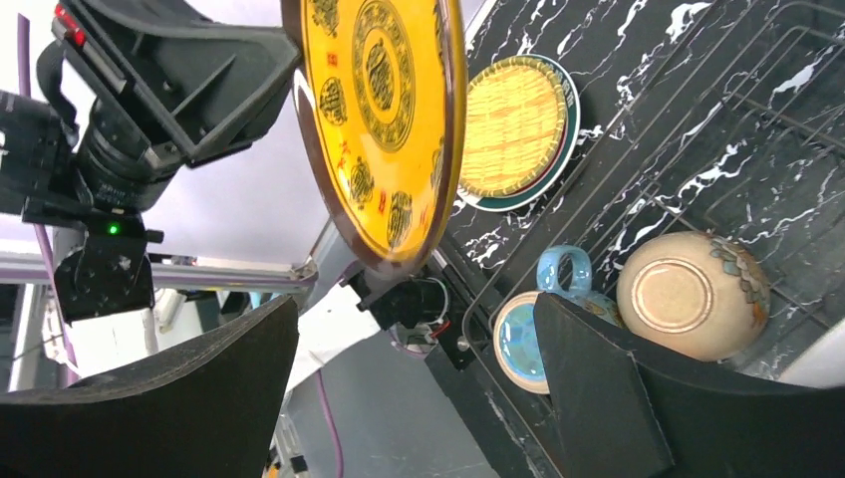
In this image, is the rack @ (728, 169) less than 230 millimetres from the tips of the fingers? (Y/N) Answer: N
